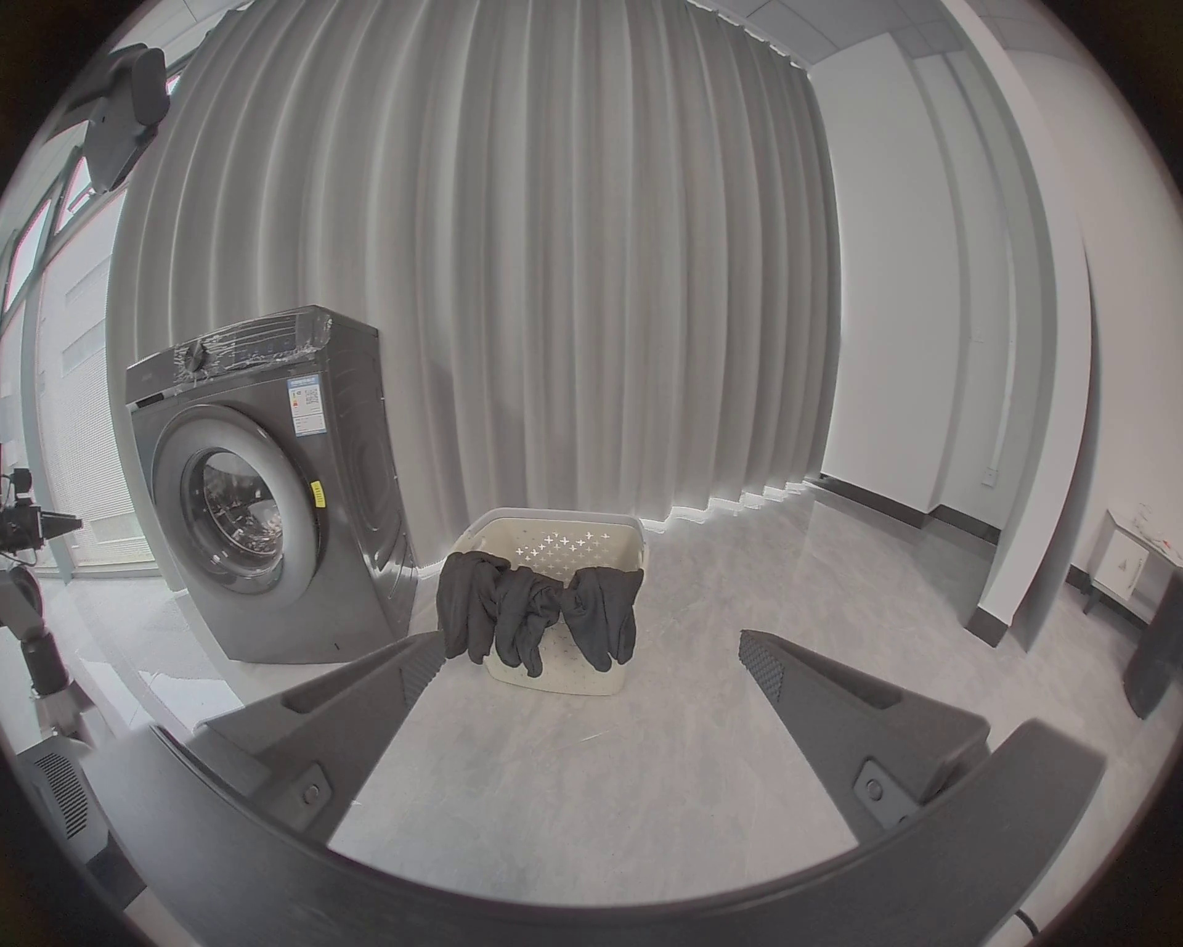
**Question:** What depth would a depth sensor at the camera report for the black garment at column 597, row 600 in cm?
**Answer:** 49.2 cm.

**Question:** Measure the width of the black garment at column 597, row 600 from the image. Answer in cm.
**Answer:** 12.0 cm.

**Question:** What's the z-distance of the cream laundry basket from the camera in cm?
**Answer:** 78.7 cm.

